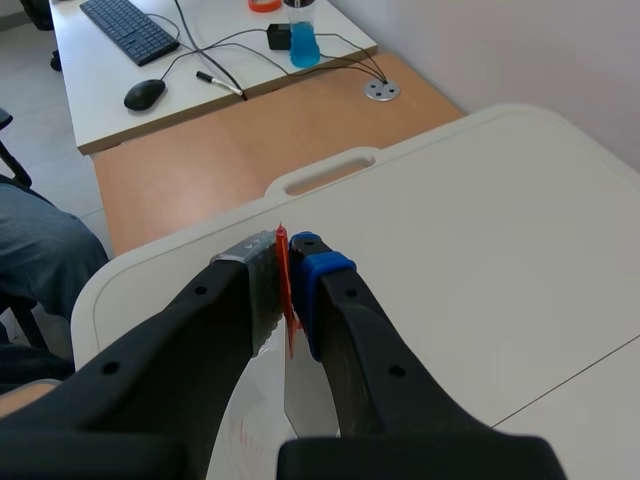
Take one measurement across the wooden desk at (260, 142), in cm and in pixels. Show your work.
Actual span: about 68.5 cm
Edges: (104, 205), (421, 78)
Span in the image = sqrt((421 - 104)^2 + (205 - 78)^2) = 341 px
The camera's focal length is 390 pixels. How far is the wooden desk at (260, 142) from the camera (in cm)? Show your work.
Distance = focal length * actual span / span in the image = 390 * 68.5 / 341 = 78.3 cm
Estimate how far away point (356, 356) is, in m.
0.07
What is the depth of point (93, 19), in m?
1.04
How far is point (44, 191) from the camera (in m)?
1.67
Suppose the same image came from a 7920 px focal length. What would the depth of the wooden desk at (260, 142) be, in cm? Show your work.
Distance = focal length * actual span / span in the image = 7920 * 68.5 / 341 = 1591.0 cm
